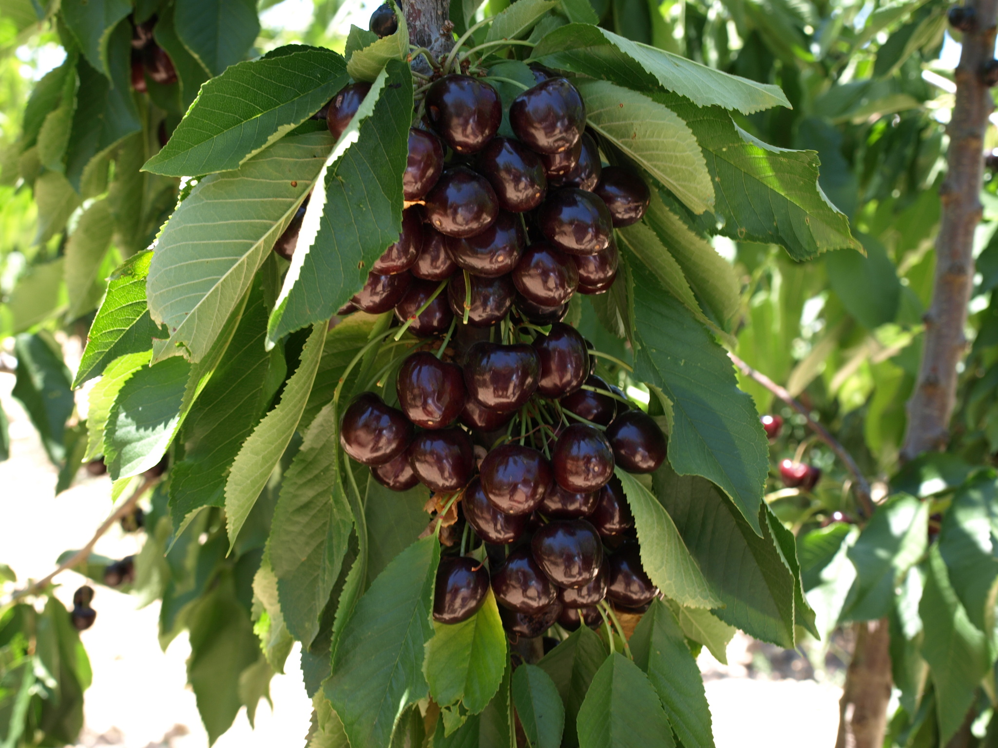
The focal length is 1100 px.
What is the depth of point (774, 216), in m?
0.426
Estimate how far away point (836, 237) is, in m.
0.423
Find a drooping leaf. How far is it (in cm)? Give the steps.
Position in the image: (229, 246)
Edge pixels: (157, 358), (310, 133)
Size in pixels = √((310 − 157)² + (358 − 133)²) = 272 px
Actual size ≈ 9.1 cm
Distance from the camera = focal length × actual size / size in pixels = 1100 × 9.1 / 272 = 36.8 cm
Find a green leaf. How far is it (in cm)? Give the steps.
Position in the image: (355, 198)
Edge pixels: (275, 339), (406, 67)
Size in pixels = √((406 − 275)² + (339 − 67)²) = 302 px
Actual size ≈ 9.8 cm
Distance from the camera = focal length × actual size / size in pixels = 1100 × 9.8 / 302 = 35.7 cm
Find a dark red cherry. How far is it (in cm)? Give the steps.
Position in the image: (464, 112)
Edge pixels: (437, 80), (488, 140)
Size in pixels = √((488 − 437)² + (140 − 80)²) = 79 px
Actual size ≈ 2.8 cm
Distance from the camera = focal length × actual size / size in pixels = 1100 × 2.8 / 79 = 39.0 cm
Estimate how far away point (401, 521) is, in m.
0.459
